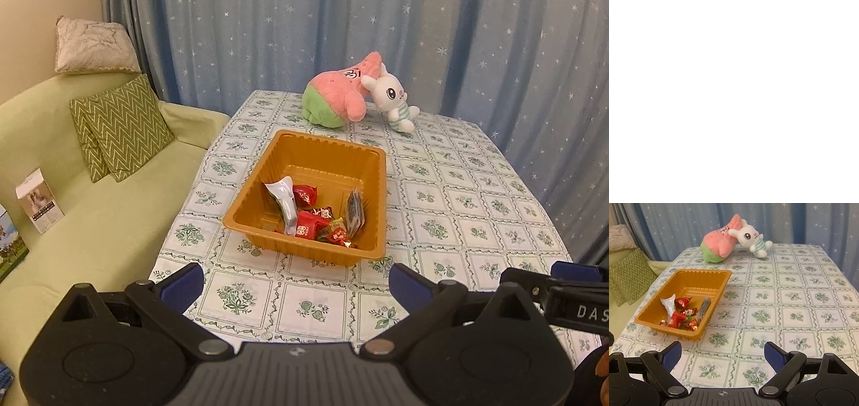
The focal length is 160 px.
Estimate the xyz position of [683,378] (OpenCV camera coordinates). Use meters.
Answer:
(-0.110, 0.165, 0.316)

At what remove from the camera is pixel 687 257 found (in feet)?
2.587

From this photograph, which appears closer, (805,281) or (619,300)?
(805,281)

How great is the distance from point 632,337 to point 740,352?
332 mm

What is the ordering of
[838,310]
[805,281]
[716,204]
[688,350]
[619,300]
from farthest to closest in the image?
[619,300], [716,204], [805,281], [838,310], [688,350]

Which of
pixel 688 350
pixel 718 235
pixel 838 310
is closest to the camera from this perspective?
pixel 688 350

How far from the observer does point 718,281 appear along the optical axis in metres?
0.530

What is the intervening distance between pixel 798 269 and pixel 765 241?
40.0cm

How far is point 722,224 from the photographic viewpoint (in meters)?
0.996

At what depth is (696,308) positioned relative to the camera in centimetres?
47.3

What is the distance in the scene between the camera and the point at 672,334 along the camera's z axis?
1.320 feet

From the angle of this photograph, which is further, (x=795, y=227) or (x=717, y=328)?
(x=795, y=227)

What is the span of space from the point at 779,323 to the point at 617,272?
1243 mm

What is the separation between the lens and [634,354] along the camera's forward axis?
36.7 cm

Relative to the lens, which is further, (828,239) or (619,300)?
(619,300)

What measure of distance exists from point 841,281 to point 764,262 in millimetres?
324

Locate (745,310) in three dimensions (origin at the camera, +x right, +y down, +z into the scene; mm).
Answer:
(34, 16, 459)

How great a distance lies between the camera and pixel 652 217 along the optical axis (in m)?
1.101

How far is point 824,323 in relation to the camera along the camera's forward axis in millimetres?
386

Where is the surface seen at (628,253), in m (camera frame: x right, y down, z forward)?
(-0.932, -0.464, 1.148)

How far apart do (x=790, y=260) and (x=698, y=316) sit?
0.470 metres

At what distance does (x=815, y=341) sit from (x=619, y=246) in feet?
4.940

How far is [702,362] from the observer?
1.137ft
